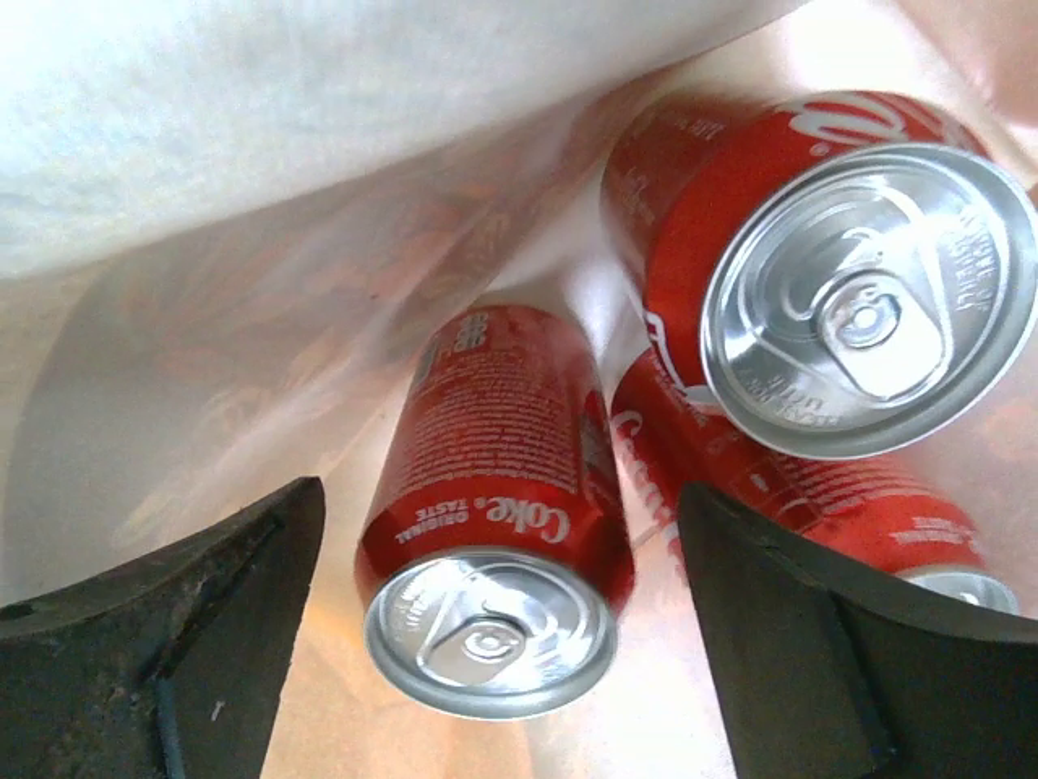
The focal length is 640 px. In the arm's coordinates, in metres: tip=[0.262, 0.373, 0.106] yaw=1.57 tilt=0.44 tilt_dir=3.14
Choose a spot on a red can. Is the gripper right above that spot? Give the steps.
Red can: pixel (495, 563)
Going straight down, the gripper lands at: (502, 481)
Gap right in the picture ~ -0.001 m
Gap up in the picture ~ 0.005 m (measured parallel to the ground, though from here the point appears below the landing spot)
Picture right, in the arm's axes = (cos(yaw), sin(yaw)) = (cos(1.57), sin(1.57)) = (0.001, 1.000)
Picture up, in the arm's axes = (-sin(yaw), cos(yaw)) = (-1.000, 0.001)
Move = gap right * picture right + gap up * picture up = -0.001 * (0.001, 1.000) + 0.005 * (-1.000, 0.001) = (-0.005, -0.001) m
Goal = tip + move = (0.262, 0.373) + (-0.005, -0.001) = (0.257, 0.372) m
Distance to move = sqrt((-0.005)**2 + (-0.001)**2) = 0.005 m
Lined up (within 0.02 m)? 0.005 < 0.02, so yes
